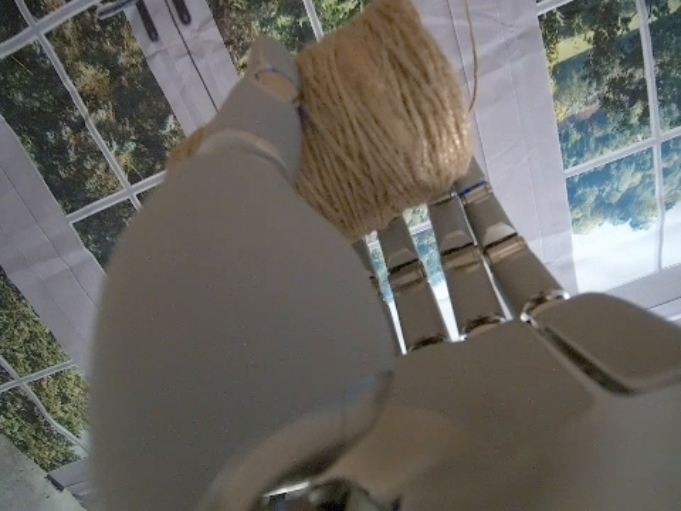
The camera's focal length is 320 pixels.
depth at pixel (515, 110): 0.41 m
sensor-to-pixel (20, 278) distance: 0.58 m
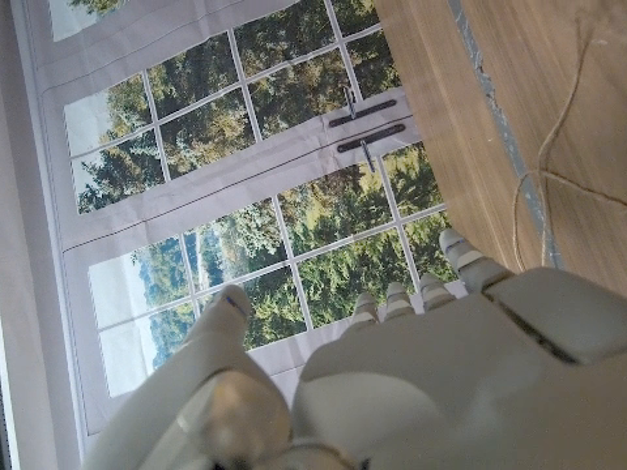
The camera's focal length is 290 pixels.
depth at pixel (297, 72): 0.57 m
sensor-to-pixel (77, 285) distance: 0.63 m
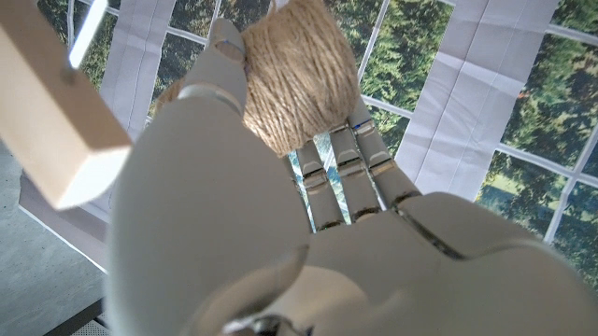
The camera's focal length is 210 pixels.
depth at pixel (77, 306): 1.05 m
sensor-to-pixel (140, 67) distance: 0.51 m
